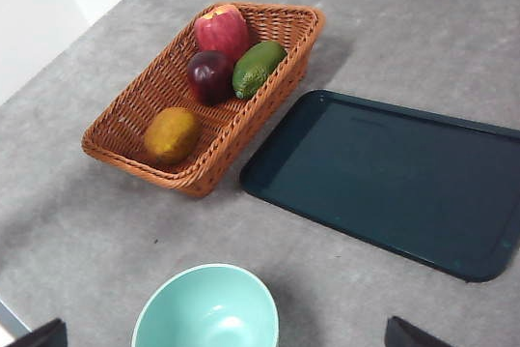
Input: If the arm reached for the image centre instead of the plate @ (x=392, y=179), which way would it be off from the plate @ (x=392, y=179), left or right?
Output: Left.
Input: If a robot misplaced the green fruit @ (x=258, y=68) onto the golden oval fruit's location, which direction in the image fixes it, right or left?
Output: Right.
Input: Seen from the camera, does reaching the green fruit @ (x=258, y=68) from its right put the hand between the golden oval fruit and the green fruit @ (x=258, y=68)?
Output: No.
